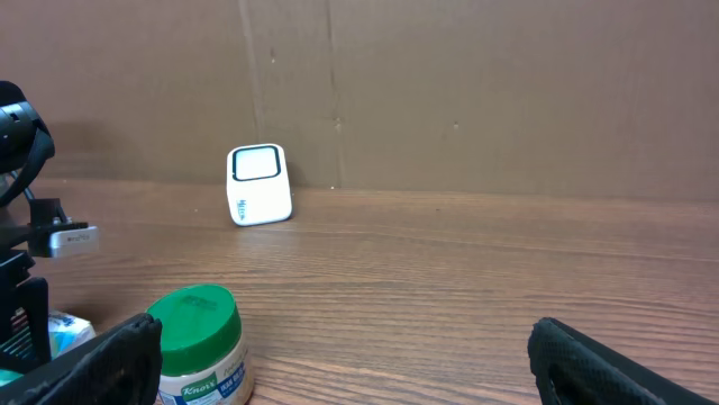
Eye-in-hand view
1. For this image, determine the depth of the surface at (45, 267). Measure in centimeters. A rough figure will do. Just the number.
47
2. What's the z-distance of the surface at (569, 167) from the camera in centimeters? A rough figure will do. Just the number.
57
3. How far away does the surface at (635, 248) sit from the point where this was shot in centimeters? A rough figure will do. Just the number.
44
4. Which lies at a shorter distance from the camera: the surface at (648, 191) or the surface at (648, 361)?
surface at (648, 361)
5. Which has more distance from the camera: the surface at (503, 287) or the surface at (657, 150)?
surface at (657, 150)
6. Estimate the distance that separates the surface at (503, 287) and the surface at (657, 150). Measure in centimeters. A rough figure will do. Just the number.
36
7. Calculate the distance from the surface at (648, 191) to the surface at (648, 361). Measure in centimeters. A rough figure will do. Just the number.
36
